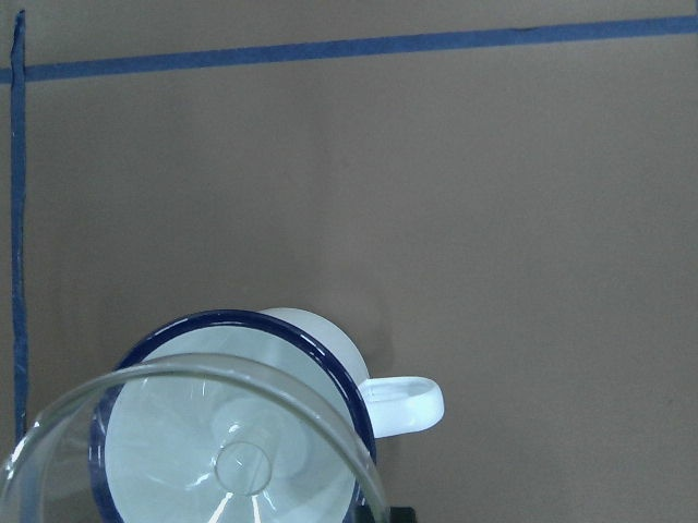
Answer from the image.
Input: What is the distance between the point at (x=480, y=378) and the point at (x=143, y=172), measured point to point? Report lengths in millimetres. A rough figure will do. Just the number.
Output: 229
Input: Between the point at (x=665, y=158) and the point at (x=591, y=275), how far is it? Report lengths in millimetres. A rough figure will do. Just the number.
Output: 74
Input: From the camera, how far is the point at (x=143, y=172)? Report lengths in millimetres. A rough figure will do. Just the number.
Output: 302
Input: I'm checking: the point at (x=680, y=169) further than 470 mm from the camera?
Output: No.
Input: How far is the point at (x=509, y=301) from where the picture was taken? Report lengths in millimetres. A rough figure will do. Just the number.
Output: 280
Input: Looking at this photo, what's the depth of the point at (x=480, y=378)? Report lengths in millimetres. A rough figure will do. Just the number.
Output: 282
